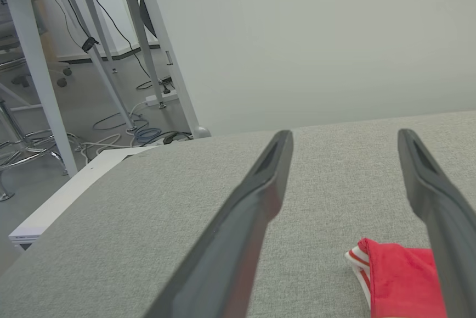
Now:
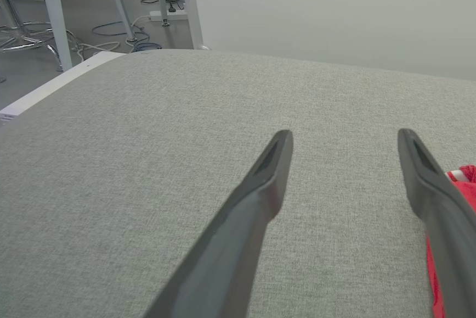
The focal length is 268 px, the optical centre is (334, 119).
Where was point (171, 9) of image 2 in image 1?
[166, 91]
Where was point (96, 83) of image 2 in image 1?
[99, 201]
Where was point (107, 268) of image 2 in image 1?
out of view
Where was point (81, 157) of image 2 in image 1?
[93, 291]
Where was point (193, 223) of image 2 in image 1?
out of view
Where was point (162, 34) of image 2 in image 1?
[160, 117]
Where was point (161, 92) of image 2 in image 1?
[162, 199]
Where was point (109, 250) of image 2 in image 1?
out of view
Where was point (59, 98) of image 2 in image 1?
[65, 223]
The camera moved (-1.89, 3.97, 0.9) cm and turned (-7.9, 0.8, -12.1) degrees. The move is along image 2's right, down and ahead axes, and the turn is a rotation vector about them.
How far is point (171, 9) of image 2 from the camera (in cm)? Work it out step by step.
In image 1: (166, 91)
Lens distortion: small
Without the rotation = (166, 91) rotated by (7.9, -0.8, 12.1) degrees = (169, 16)
Disparity in y = 16 - 9 = 7 px, too small to triangulate
Depth ~ 154.8 cm
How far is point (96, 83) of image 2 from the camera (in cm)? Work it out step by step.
In image 1: (99, 201)
Lens distortion: too large to triangulate
Depth ~ 34.1 cm
